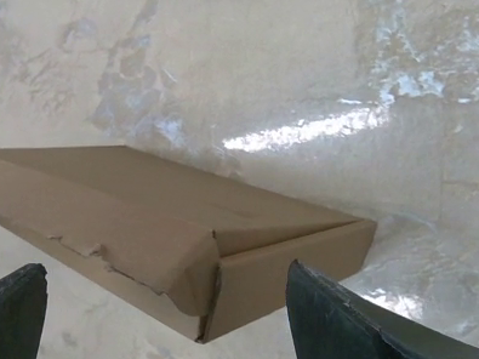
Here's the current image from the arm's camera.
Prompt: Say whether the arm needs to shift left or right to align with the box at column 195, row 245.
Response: Right.

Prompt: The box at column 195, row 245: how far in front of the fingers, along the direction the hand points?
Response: 0.8 cm.

